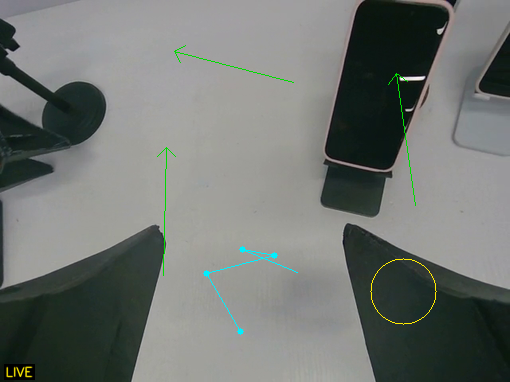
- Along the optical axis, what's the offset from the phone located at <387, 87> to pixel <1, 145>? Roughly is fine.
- 8 cm
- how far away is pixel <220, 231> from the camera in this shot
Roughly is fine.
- 40 cm
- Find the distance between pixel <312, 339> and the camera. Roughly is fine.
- 34 cm
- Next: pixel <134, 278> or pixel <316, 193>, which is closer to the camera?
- pixel <134, 278>
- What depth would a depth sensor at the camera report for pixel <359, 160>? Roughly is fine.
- 31 cm
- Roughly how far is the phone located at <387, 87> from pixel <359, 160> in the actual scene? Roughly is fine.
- 7 cm
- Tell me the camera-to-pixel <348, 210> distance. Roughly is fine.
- 37 cm
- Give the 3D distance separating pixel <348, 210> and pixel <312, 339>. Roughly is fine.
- 15 cm
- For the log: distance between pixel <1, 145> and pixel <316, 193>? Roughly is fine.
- 37 cm
